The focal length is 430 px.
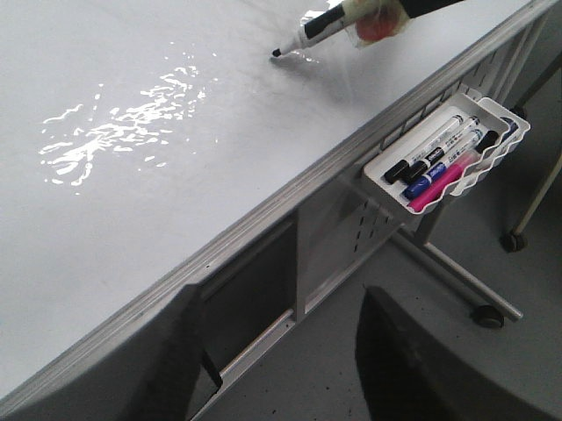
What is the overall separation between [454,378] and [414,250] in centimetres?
121.0

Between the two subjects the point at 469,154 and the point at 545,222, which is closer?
the point at 469,154

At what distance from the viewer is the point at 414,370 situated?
7.7cm

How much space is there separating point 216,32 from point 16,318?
205 mm

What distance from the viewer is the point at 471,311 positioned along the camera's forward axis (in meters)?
1.130

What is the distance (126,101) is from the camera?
0.256 metres

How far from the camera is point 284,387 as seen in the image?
1021mm

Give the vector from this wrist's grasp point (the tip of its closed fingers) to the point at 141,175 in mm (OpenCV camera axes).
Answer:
(-85, -44, 149)

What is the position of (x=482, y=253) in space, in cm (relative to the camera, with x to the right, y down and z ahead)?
(56.3, 17.1, 122.3)

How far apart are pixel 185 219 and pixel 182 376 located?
7.68 inches

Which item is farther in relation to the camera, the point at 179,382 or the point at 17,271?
the point at 17,271

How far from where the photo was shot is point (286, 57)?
311 mm

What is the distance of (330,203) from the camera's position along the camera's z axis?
1.659 ft

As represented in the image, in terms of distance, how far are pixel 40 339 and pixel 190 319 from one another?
192 millimetres

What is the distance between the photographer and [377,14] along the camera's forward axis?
258 millimetres

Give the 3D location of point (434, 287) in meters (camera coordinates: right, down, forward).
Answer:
(0.409, 0.253, 1.168)

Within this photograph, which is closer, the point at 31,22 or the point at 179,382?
the point at 179,382

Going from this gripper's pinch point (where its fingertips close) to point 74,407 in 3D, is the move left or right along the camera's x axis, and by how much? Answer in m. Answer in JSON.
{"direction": "left", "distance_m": 0.028}

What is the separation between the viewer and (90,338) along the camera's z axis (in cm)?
25.7

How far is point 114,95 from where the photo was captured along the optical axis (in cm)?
25.3

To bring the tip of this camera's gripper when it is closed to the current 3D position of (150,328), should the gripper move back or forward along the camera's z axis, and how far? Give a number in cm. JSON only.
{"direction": "back", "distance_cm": 3.1}

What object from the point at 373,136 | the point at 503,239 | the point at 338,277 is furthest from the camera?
the point at 503,239

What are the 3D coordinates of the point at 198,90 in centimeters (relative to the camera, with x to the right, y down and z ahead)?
(-5.3, -6.6, 28.0)

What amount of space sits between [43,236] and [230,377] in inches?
18.27

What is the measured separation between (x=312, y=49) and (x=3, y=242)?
23.2 centimetres

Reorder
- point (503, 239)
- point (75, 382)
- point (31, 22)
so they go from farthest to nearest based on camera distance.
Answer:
1. point (503, 239)
2. point (31, 22)
3. point (75, 382)

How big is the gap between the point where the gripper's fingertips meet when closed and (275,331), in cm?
58.2
